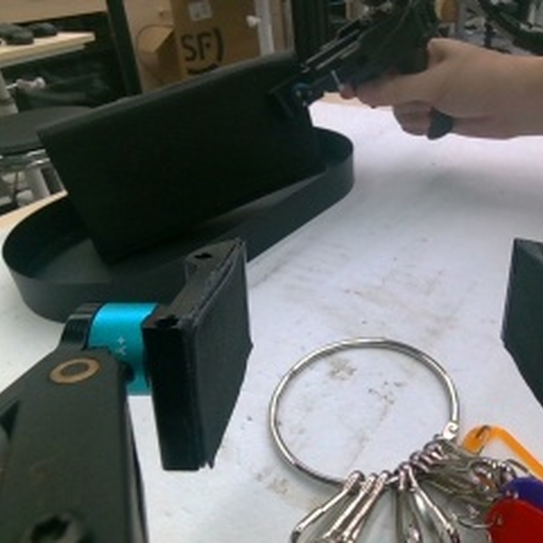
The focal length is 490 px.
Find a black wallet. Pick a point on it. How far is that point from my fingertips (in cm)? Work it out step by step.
Where the fingertips would meet: pixel (376, 303), depth ~ 11.4 cm
Black wallet: pixel (193, 148), depth ~ 35.8 cm
Ahead = object depth - fingertip depth = 35.8 - 11.4 = 24.4 cm
Right of the fingertips ~ -11.3 cm
Down from the fingertips ~ -9.7 cm
Total distance = sqrt(ahead**2 + right**2 + down**2) = sqrt(24.4**2 + (-11.3)**2 + (-9.7)**2) = 28.6 cm
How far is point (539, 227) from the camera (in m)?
0.356
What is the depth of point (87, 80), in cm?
247.5
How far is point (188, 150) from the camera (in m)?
0.357
